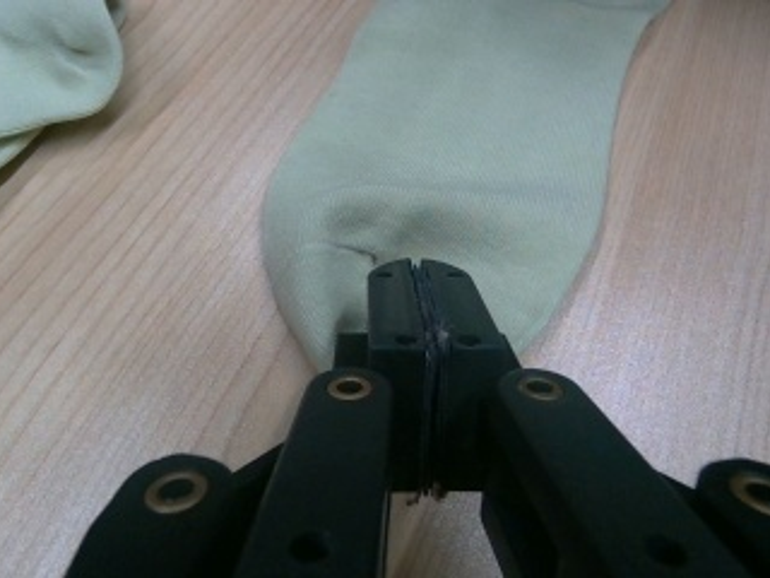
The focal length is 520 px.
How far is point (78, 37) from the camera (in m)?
0.137
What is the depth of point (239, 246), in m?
0.125
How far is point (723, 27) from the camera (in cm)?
16.4
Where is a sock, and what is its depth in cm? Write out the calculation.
Pixel: (446, 162)
Opposite edges: (302, 129), (597, 214)
Apparent size = √((597 − 302)² + (214 − 129)²) = 307 px
Real size ≈ 7.7 cm
Depth = focal length × real size ÷ apparent size = 520 × 7.7 ÷ 307 = 13.0 cm
